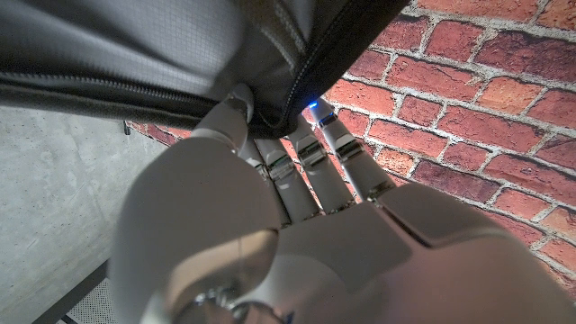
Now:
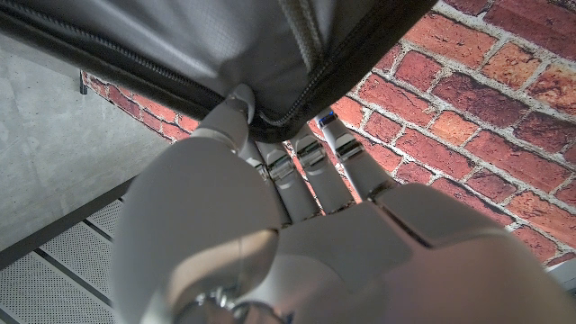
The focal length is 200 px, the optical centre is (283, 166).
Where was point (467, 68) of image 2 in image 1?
[517, 23]
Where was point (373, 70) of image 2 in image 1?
[400, 52]
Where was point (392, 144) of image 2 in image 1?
[434, 126]
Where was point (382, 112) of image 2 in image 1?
[416, 94]
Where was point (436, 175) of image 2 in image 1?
[494, 152]
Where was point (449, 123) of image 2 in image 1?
[502, 91]
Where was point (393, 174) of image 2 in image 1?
[439, 158]
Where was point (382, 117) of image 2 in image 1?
[417, 100]
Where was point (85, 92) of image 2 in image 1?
[128, 132]
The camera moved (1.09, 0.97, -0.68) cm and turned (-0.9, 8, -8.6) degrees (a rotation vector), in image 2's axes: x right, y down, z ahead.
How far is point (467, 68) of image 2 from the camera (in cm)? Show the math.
In image 1: (517, 23)
Lens distortion: small, but non-square pixels can throw off triangulation
Depth ≈ 43.0 cm
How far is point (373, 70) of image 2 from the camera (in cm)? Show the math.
In image 1: (400, 52)
Lens distortion: small, but non-square pixels can throw off triangulation
Depth ≈ 48.5 cm
